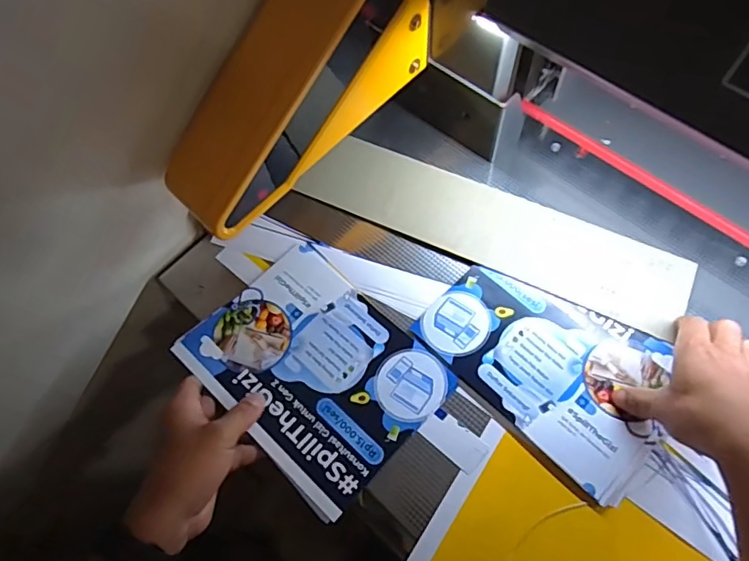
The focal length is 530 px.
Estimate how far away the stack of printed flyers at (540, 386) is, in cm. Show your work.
Edges: (463, 274), (655, 447)
True span: about 23.2 cm
Span in the image = sqrt((655 - 463)^2 + (447 - 274)^2) = 258 px
Depth = focal length * true span / span in the image = 530 * 23.2 / 258 = 47.7 cm
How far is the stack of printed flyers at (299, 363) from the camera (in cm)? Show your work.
Edges: (233, 297), (392, 456)
True span: about 20.5 cm
Span in the image = sqrt((392 - 233)^2 + (456 - 297)^2) = 225 px
Depth = focal length * true span / span in the image = 530 * 20.5 / 225 = 48.3 cm
